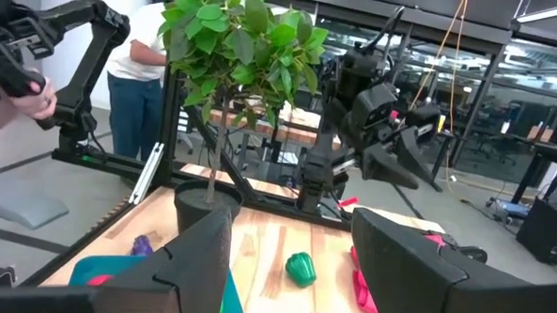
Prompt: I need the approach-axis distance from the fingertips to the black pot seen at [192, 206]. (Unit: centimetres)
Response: 33.9cm

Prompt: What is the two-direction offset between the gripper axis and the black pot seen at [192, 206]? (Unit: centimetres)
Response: 13.5cm to the left; 17.3cm down

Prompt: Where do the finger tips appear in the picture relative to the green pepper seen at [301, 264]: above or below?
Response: above

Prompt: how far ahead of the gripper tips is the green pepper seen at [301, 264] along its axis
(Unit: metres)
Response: 0.321m

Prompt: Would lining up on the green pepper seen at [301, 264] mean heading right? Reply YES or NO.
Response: YES

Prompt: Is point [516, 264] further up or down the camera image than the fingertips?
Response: down

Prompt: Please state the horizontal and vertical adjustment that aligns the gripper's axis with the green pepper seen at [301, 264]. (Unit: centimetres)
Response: 4.0cm to the right; 27.0cm down

